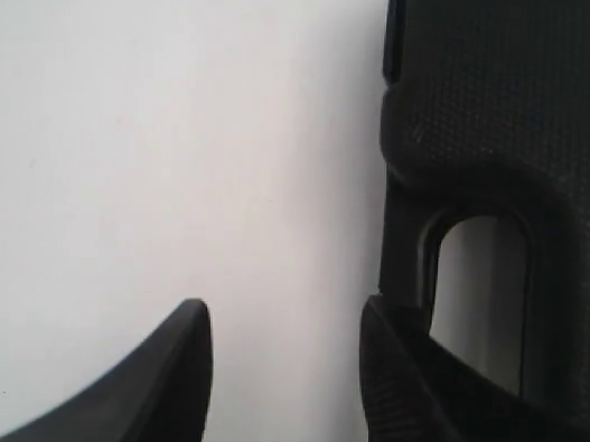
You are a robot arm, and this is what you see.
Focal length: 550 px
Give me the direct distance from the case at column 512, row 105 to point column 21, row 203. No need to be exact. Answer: Somewhere around 0.23 meters.
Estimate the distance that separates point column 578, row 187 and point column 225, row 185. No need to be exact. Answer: Straight line: 0.14 meters.
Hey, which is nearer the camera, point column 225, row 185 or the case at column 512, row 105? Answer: The case at column 512, row 105 is closer.
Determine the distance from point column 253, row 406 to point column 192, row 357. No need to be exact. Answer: approx 0.12 meters
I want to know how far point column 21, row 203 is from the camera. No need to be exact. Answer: Somewhere near 0.27 meters.
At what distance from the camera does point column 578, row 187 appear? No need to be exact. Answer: 0.13 meters or so.
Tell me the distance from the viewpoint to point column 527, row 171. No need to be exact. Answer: Point column 527, row 171 sits about 0.13 meters away.
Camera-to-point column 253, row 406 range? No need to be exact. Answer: That's 0.21 meters.
